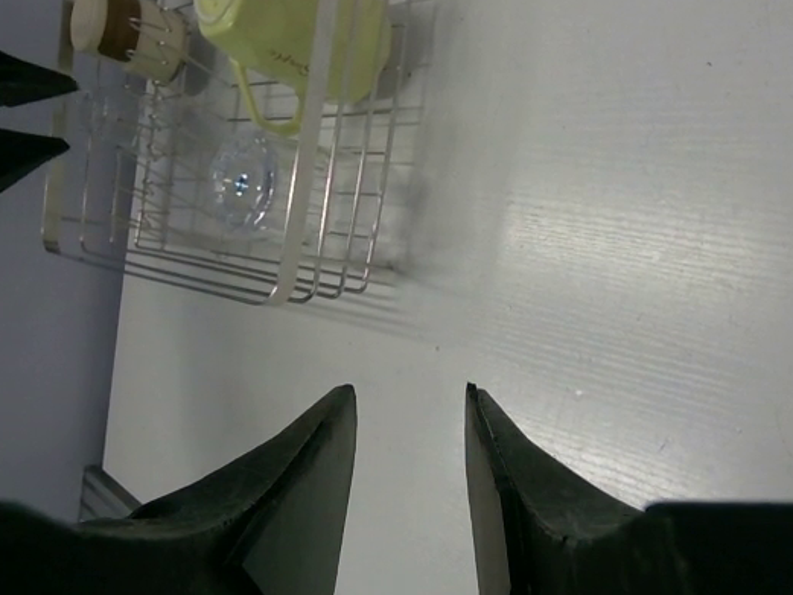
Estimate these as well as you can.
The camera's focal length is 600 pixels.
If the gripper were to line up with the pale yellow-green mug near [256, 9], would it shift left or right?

To bring the tool in line with the pale yellow-green mug near [256, 9], nudge it left.

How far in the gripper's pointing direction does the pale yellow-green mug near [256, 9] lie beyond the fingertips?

In the gripper's forward direction, the gap from the tips to the pale yellow-green mug near [256, 9] measures 287 mm.

